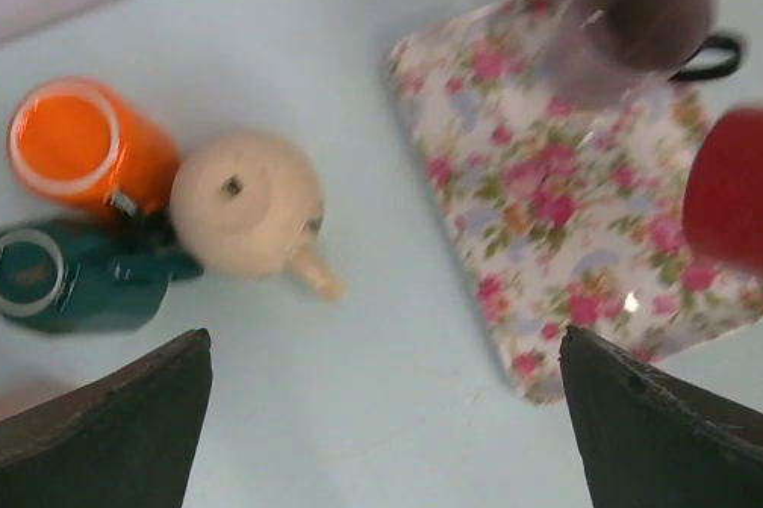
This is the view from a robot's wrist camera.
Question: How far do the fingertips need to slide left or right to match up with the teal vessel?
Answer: 191 mm left

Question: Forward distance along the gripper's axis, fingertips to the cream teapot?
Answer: 185 mm

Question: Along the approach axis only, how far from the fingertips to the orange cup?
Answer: 221 mm

